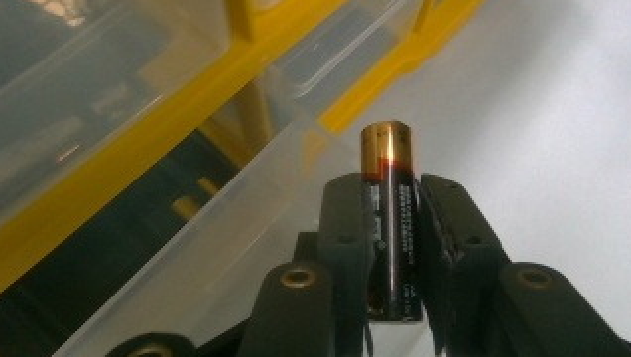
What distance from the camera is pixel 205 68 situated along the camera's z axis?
123mm

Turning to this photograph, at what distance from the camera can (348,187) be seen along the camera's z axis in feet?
0.309

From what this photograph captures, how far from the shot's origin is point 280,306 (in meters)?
0.065

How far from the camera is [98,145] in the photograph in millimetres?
115

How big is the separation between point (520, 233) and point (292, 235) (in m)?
0.127

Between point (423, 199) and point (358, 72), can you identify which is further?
point (358, 72)

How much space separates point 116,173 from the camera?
115 millimetres

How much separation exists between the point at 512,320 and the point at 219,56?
0.100m

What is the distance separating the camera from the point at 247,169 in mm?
138

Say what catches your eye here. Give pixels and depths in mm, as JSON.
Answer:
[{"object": "AA battery", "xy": [389, 215], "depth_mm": 92}]

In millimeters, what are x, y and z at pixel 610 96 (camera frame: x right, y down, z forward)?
(195, -55, 269)

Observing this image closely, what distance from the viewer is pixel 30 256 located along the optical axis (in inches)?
4.29

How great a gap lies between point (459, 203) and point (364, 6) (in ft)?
0.319

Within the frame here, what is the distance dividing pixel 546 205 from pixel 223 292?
0.608ft

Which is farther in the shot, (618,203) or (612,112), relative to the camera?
(612,112)

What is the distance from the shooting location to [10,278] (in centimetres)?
10.8

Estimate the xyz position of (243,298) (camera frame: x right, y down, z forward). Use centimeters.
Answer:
(-3.5, 5.9, 21.5)

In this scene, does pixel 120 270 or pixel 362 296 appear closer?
pixel 362 296
